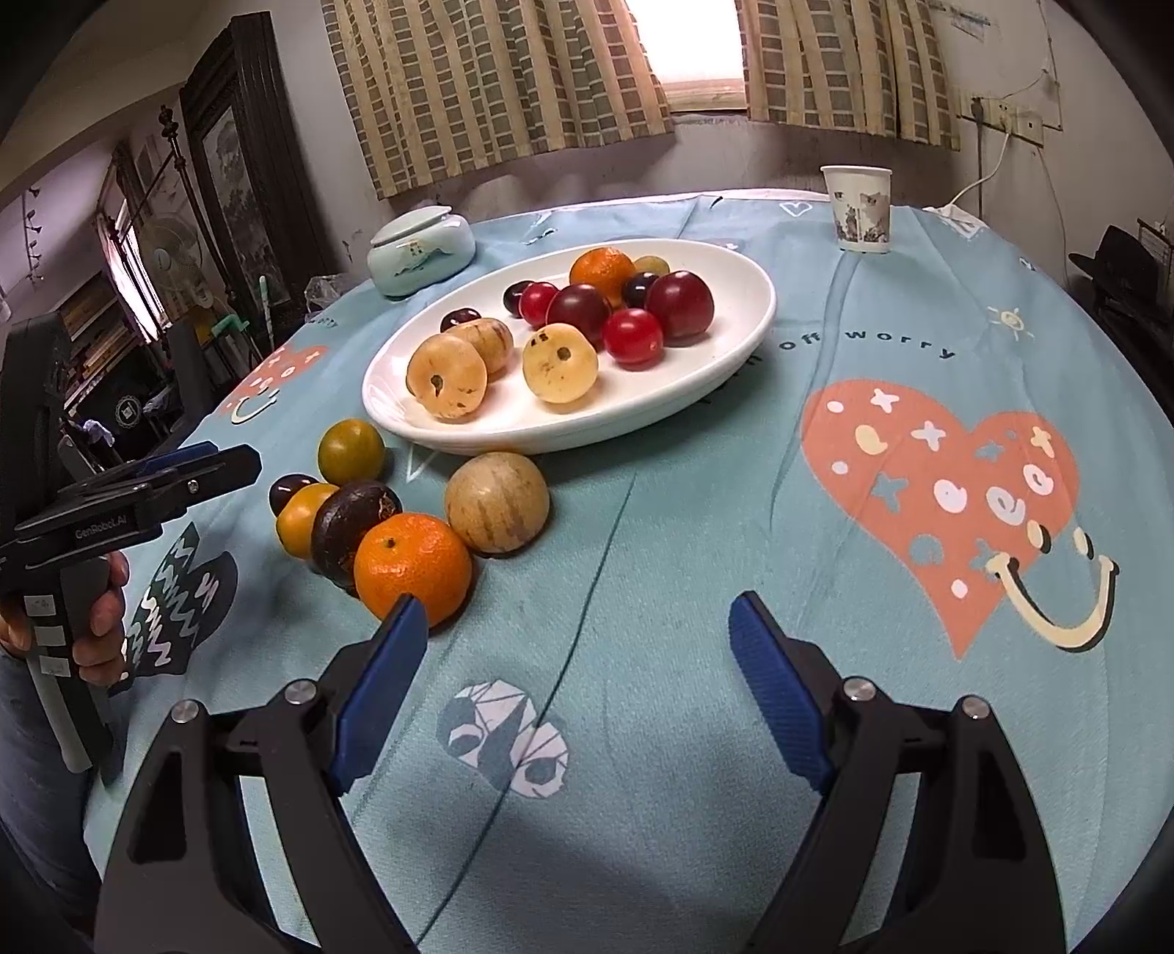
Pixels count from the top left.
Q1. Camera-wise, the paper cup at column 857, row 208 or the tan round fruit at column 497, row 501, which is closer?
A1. The tan round fruit is closer to the camera.

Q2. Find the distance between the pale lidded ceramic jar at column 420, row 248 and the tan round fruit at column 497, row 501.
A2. Somewhere around 41.2 cm.

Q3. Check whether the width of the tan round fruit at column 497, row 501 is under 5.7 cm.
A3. yes

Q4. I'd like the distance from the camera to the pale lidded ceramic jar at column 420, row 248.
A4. It's roughly 43.6 cm from the lens.

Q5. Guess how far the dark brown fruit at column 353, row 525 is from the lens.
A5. The dark brown fruit at column 353, row 525 sits about 15.9 cm away.

